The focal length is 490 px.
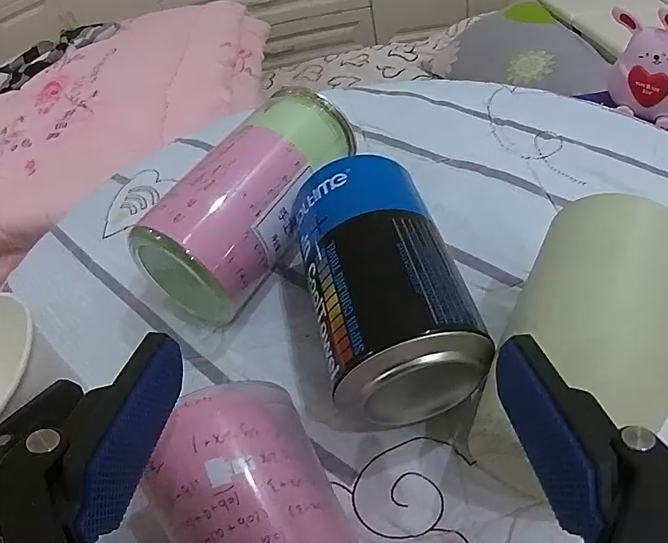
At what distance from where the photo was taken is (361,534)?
0.171 meters

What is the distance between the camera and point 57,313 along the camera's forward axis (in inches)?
10.76

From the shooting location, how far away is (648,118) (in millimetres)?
501

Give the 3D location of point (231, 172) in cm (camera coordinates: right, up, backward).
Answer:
(-5.1, 4.8, -23.4)

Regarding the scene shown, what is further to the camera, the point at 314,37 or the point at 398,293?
the point at 314,37

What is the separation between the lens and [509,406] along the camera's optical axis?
10.7 cm

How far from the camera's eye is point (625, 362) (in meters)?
0.137

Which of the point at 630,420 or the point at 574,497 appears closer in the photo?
the point at 574,497

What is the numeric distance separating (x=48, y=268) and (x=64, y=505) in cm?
29.0

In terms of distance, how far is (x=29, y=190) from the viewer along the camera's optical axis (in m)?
0.686

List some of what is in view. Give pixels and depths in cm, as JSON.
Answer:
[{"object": "blue-and-black can", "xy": [386, 288], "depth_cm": 17.6}, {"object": "pink plastic cup", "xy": [251, 497], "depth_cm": 13.6}, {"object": "pale green tumbler", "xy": [599, 305], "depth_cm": 14.7}, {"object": "pink-and-green tin", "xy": [236, 211], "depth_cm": 22.6}]

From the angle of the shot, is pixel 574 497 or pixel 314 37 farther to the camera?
pixel 314 37

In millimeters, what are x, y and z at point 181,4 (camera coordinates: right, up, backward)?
(-578, 979, -1571)

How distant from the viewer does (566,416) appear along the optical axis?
3.25 inches

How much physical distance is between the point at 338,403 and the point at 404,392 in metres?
0.025

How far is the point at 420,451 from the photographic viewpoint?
191mm

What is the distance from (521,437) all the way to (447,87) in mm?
336

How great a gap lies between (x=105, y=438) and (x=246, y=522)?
0.070 metres
